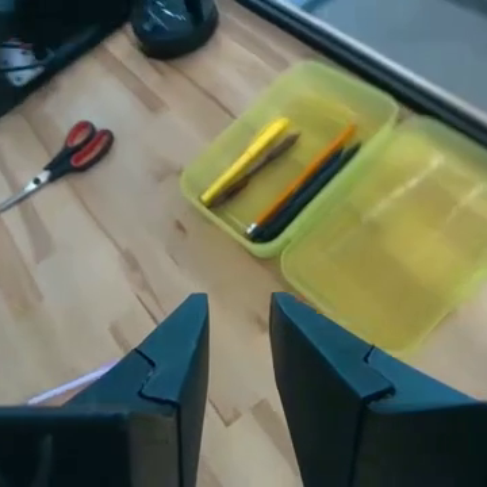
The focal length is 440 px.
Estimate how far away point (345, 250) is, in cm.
42.8
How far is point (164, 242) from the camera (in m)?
0.491
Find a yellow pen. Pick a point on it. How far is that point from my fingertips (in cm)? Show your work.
Where the fingertips would meet: at (248, 316), depth ≈ 10.9 cm
Yellow pen: at (272, 130), depth ≈ 50.3 cm
Ahead = object depth − fingertip depth = 50.3 − 10.9 = 39.4 cm
Right of the fingertips ≈ 6.6 cm
Down from the fingertips ≈ -14.4 cm
Straight-line distance = √(ahead² + right² + down²) = √(39.4² + 6.6² + (-14.4)²) = 42.5 cm
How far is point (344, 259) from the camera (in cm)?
42.5
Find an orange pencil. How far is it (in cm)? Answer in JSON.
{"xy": [345, 135], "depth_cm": 47.4}
